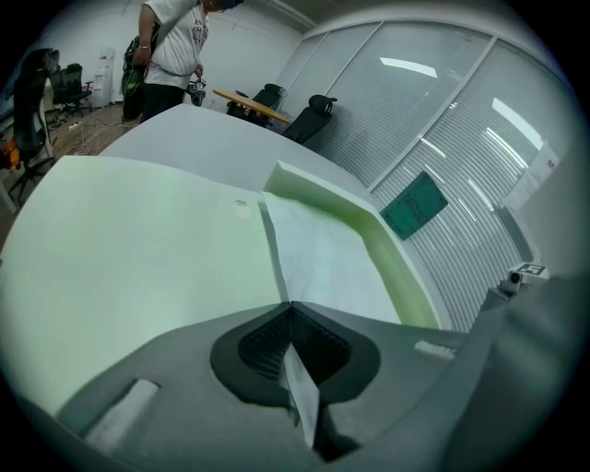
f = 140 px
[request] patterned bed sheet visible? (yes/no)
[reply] No
[request] At what distance from the camera does pixel column 243, row 168 appear? Reply in plain English.
[reply] The range from the camera to pixel column 243, row 168 is 224 millimetres.
[request] What is the depth value of the sheet @ column 324, row 258? Reply in plain English.
[reply] The distance from the camera to the sheet @ column 324, row 258 is 158 millimetres.
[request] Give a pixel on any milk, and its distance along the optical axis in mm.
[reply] No milk in view, so I can't say.
